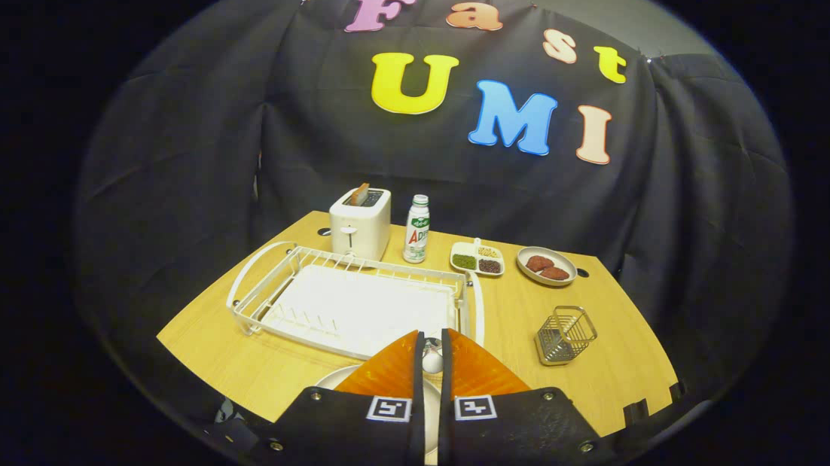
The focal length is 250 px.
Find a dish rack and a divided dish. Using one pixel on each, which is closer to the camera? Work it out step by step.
Dish rack: pixel (355, 298), depth ≈ 47.0 cm
Divided dish: pixel (477, 258), depth ≈ 70.3 cm
Depths: 47.0 < 70.3
Closer to the camera: dish rack
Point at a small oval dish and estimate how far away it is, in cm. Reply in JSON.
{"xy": [547, 266], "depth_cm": 69.8}
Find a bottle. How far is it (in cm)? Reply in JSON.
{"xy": [416, 229], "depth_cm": 58.0}
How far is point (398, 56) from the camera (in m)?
0.696
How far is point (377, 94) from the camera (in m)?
0.763
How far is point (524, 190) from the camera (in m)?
0.926
